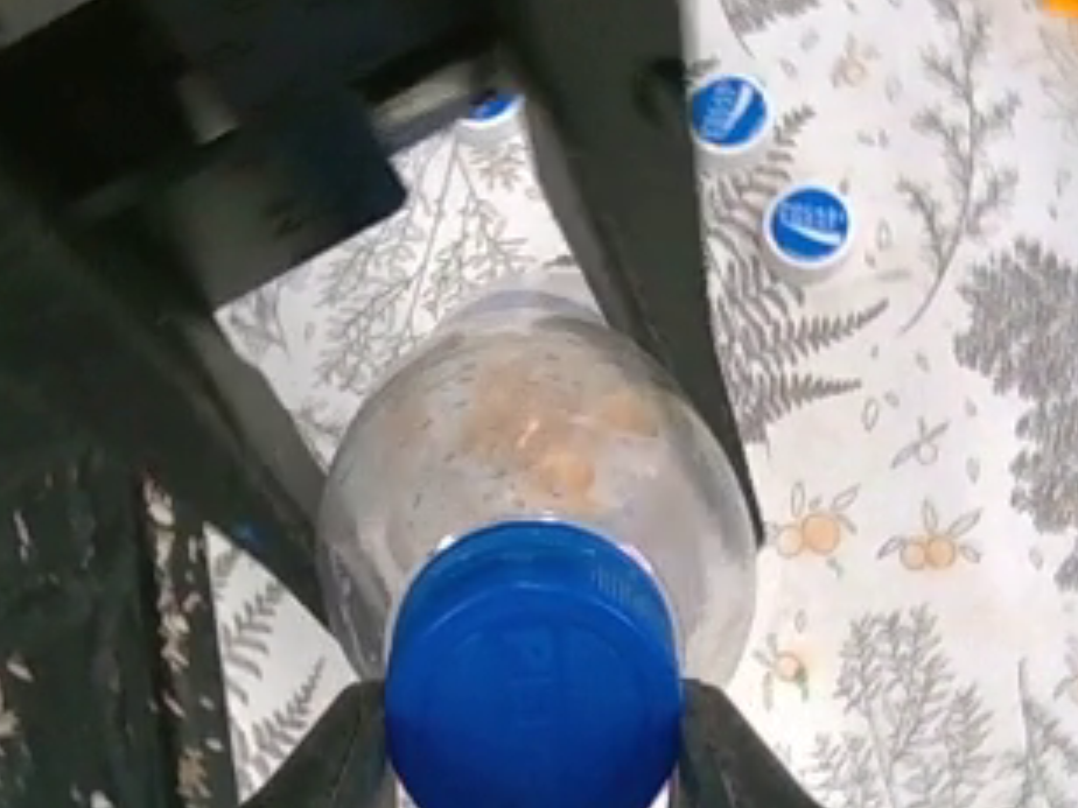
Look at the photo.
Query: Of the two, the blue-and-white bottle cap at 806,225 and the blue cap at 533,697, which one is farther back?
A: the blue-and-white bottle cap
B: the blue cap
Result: A
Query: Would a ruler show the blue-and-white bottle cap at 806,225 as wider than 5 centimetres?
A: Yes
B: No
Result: B
